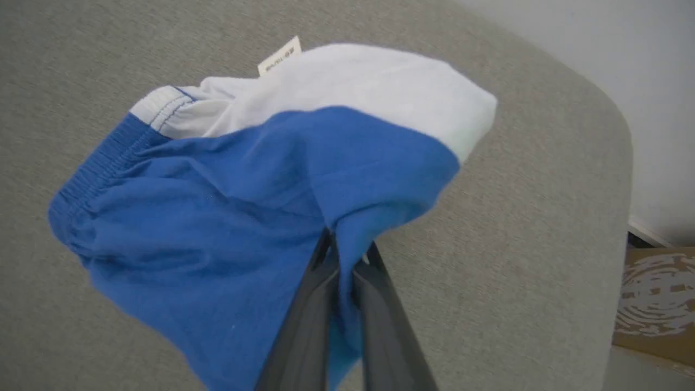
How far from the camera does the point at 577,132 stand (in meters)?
0.268

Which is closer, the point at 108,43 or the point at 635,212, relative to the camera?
the point at 108,43

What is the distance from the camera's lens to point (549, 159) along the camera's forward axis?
245mm

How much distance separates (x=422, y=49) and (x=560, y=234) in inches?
8.08

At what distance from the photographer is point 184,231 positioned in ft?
0.444

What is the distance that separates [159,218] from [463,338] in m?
0.212

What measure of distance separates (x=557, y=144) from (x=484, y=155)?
9.3 cm

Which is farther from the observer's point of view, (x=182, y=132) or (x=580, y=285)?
(x=580, y=285)

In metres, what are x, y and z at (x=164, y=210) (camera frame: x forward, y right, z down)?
(0.141, -0.097, 0.008)

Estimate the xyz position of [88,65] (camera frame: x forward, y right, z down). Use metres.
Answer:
(0.177, -0.180, -0.091)

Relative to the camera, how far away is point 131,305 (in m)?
0.134

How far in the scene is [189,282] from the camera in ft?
0.441

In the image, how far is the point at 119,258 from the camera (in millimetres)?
141

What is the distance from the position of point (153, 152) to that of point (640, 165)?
2.365ft

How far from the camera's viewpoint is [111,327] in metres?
0.162

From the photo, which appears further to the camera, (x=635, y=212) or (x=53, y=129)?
(x=635, y=212)

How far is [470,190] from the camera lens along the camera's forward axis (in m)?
0.215
